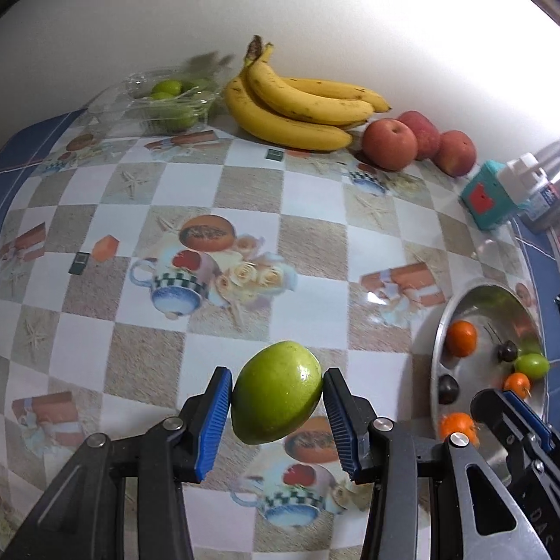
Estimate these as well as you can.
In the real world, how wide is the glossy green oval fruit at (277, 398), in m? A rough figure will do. Approx. 0.04 metres
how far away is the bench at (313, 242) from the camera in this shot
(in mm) Approx. 244 millimetres
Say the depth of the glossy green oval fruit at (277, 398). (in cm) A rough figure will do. Approx. 11 centimetres
